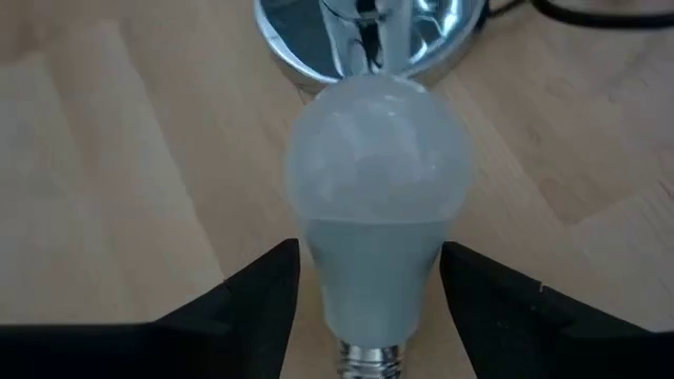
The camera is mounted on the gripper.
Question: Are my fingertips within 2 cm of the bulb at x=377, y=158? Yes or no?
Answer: no

